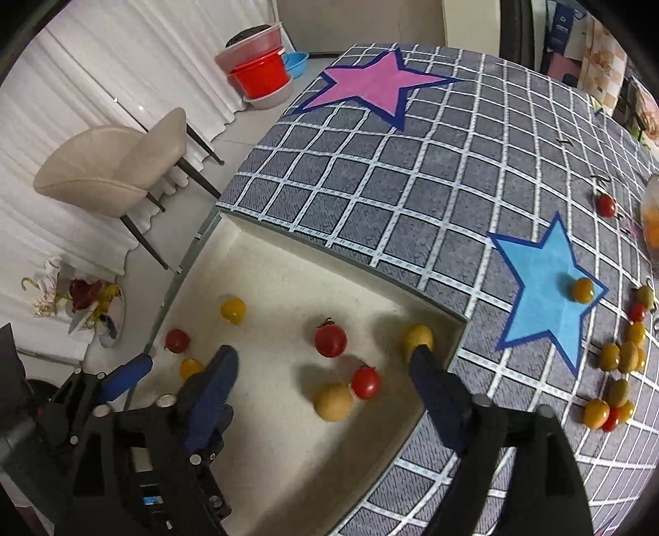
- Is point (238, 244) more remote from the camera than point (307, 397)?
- Yes
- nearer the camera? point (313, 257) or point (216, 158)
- In the comparison between point (313, 257) and point (216, 158), the closer to the camera is point (313, 257).
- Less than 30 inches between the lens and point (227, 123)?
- No
